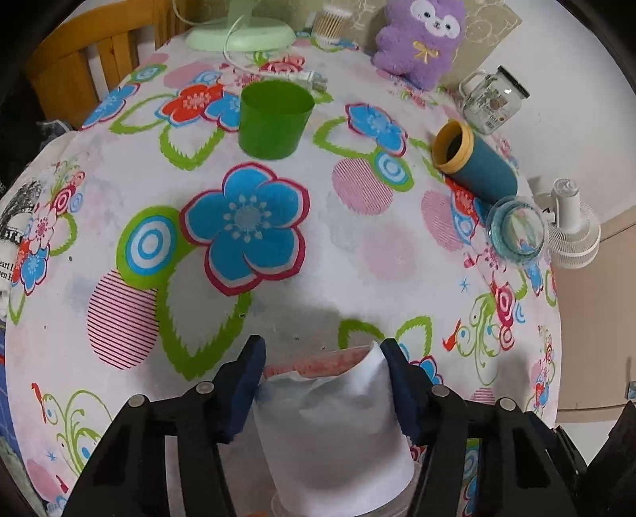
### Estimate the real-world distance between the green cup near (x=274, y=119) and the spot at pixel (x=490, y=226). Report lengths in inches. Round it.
The distance is about 10 inches.

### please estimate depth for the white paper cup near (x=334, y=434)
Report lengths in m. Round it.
Looks like 0.08 metres.

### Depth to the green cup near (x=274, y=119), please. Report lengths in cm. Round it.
It's 13 centimetres away.

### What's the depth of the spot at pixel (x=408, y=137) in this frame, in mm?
The depth is 229 millimetres.

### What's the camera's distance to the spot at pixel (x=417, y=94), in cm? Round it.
I'd say 29 centimetres.

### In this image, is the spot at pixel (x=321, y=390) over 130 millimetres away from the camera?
no

